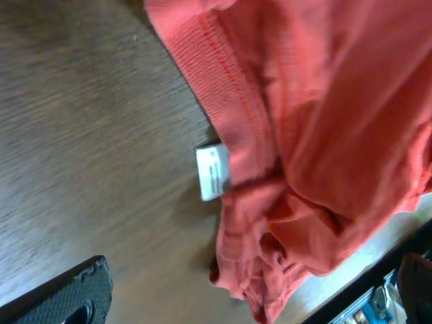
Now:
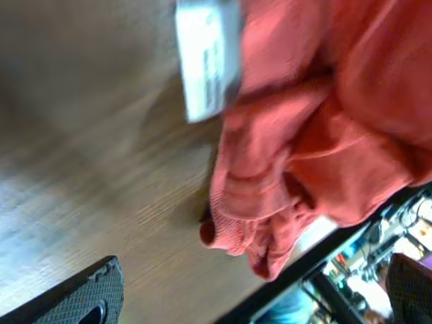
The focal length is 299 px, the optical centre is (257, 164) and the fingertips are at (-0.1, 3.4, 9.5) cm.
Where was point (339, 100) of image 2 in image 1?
[291, 188]
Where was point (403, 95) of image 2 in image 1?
[326, 185]
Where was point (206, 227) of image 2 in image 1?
[214, 271]
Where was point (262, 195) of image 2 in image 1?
[244, 245]
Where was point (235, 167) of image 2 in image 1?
[228, 227]
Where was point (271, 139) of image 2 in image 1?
[251, 211]
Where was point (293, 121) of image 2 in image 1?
[264, 199]
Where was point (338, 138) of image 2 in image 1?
[294, 210]
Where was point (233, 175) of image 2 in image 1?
[227, 232]
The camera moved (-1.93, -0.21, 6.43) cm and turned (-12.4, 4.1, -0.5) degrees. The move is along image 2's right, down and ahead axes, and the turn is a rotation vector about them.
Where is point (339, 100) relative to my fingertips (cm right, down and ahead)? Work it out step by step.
Match in image 1: (291, 188)
Lens distortion: small
Without the rotation = (291, 188) rotated by (12.4, -4.1, 0.5) degrees = (270, 123)
Disparity in x = 270 - 339 = -69 px
Pixels from centre = 270 - 257 = 13 px
Depth = (focal length · move right - pixels from centre · move ahead) / disparity = (299 · (-1.93) - 13 · 6.43) / (-69) = (-577.07 - 83.59) / (-69) = -660.66 / (-69) = 9.6 cm
Right of the camera = (x - centre x) · depth / focal length = (339 - 257) · 9.6 / 299 = 2.6 cm
Down from the camera = (y - centre y) · depth / focal length = (100 - 164) · 9.6 / 299 = -2.1 cm
From the fingertips = (right, down, depth) - fingertips = (2.6, -2.1, 9.6) - (-0.1, 3.4, 9.5) = (2.7, -5.5, 0.1) cm
If I closed now, would that point be between the fingertips? no
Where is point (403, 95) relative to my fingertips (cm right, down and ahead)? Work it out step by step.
Match in image 1: (326, 185)
Lens distortion: small
Without the rotation = (326, 185) rotated by (12.4, -4.1, 0.5) degrees = (304, 121)
Disparity in x = 304 - 403 = -99 px
Pixels from centre = 304 - 257 = 47 px
Depth = (focal length · move right - pixels from centre · move ahead) / disparity = (299 · (-1.93) - 47 · 6.43) / (-99) = (-577.07 - 302.21) / (-99) = -879.28 / (-99) = 8.9 cm
Right of the camera = (x - centre x) · depth / focal length = (403 - 257) · 8.9 / 299 = 4.3 cm
Down from the camera = (y - centre y) · depth / focal length = (95 - 164) · 8.9 / 299 = -2.1 cm
From the fingertips = (right, down, depth) - fingertips = (4.3, -2.1, 8.9) - (-0.1, 3.4, 9.5) = (4.4, -5.5, -0.6) cm
If I closed now, would that point be between the fingertips? no
